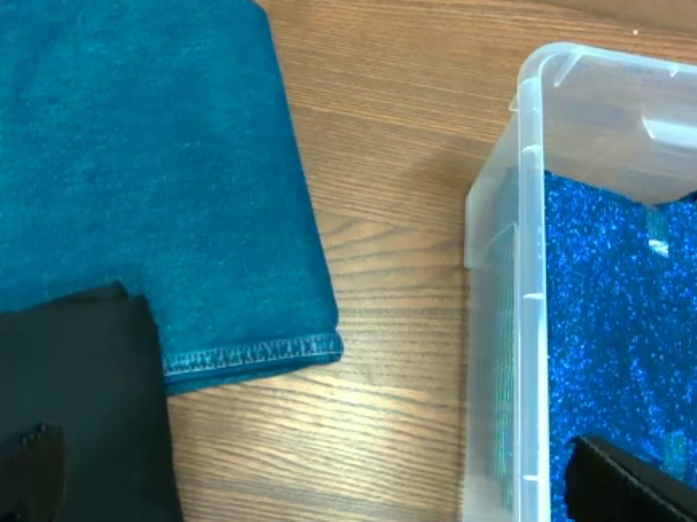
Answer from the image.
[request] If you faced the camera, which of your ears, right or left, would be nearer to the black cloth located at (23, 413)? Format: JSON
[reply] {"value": "right"}
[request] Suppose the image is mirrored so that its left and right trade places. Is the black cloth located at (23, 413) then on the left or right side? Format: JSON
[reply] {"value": "right"}
